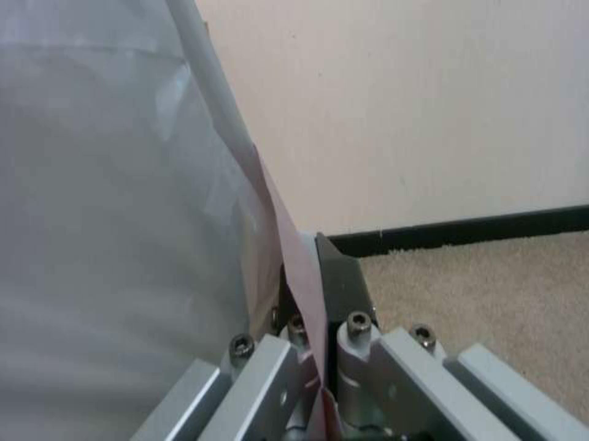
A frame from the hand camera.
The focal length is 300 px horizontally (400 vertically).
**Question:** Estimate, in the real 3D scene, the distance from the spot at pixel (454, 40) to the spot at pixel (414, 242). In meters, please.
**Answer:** approximately 0.385 meters

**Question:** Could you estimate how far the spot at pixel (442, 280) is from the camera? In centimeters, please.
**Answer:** approximately 72.0 centimeters

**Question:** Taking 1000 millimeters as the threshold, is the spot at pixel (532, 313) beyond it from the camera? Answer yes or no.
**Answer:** no

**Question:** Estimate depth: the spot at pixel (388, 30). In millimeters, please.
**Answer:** approximately 636 millimeters

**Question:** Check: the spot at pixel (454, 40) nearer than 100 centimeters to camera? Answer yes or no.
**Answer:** yes

